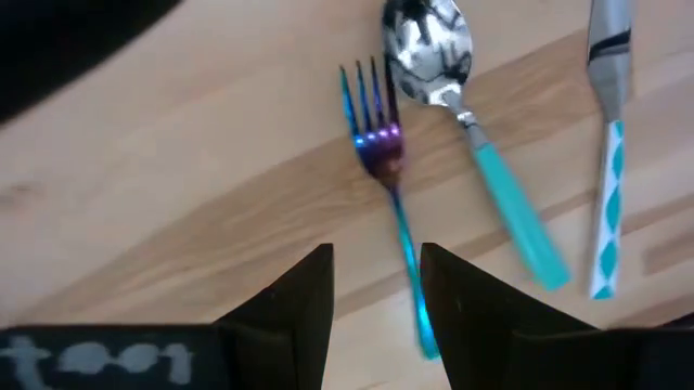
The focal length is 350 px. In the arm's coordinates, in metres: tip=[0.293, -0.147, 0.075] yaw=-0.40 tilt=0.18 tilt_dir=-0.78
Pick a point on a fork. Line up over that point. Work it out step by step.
Fork: at (376, 139)
Spot straight below the gripper: (339, 164)
Error right in the picture ~ 0.019 m
Error up in the picture ~ 0.014 m
Picture right, in the arm's axes = (cos(yaw), sin(yaw)) = (cos(-0.40), sin(-0.40)) = (0.921, -0.389)
Picture up, in the arm's axes = (-sin(yaw), cos(yaw)) = (0.389, 0.921)
Move = error right * picture right + error up * picture up = 0.019 * (0.921, -0.389) + 0.014 * (0.389, 0.921) = (0.023, 0.006) m
Target = tip + move = (0.293, -0.147) + (0.023, 0.006) = (0.316, -0.141) m
Distance to move = sqrt(0.023**2 + 0.006**2) = 0.024 m
Lined up before moving (within 0.02 m)? 0.024 >= 0.02, so no
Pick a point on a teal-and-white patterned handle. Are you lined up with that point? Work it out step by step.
Teal-and-white patterned handle: at (608, 231)
Spot straight below the gripper: (339, 164)
Error right in the picture ~ 0.170 m
Error up in the picture ~ -0.048 m
Picture right, in the arm's axes = (cos(yaw), sin(yaw)) = (cos(-0.40), sin(-0.40)) = (0.921, -0.389)
Picture up, in the arm's axes = (-sin(yaw), cos(yaw)) = (0.389, 0.921)
Move = error right * picture right + error up * picture up = 0.170 * (0.921, -0.389) + (-0.048) * (0.389, 0.921) = (0.138, -0.110) m
Target = tip + move = (0.293, -0.147) + (0.138, -0.110) = (0.431, -0.257) m
Distance to move = sqrt(0.138**2 + (-0.110)**2) = 0.176 m
Lined up (within 0.02 m)? 0.176 >= 0.02, so no
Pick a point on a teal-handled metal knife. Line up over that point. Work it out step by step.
Teal-handled metal knife: at (608, 86)
Spot straight below the gripper: (339, 164)
Error right in the picture ~ 0.145 m
Error up in the picture ~ 0.041 m
Picture right, in the arm's axes = (cos(yaw), sin(yaw)) = (cos(-0.40), sin(-0.40)) = (0.921, -0.389)
Picture up, in the arm's axes = (-sin(yaw), cos(yaw)) = (0.389, 0.921)
Move = error right * picture right + error up * picture up = 0.145 * (0.921, -0.389) + 0.041 * (0.389, 0.921) = (0.149, -0.019) m
Target = tip + move = (0.293, -0.147) + (0.149, -0.019) = (0.442, -0.166) m
Distance to move = sqrt(0.149**2 + (-0.019)**2) = 0.150 m
Lined up before moving (within 0.02 m)? 0.150 >= 0.02, so no
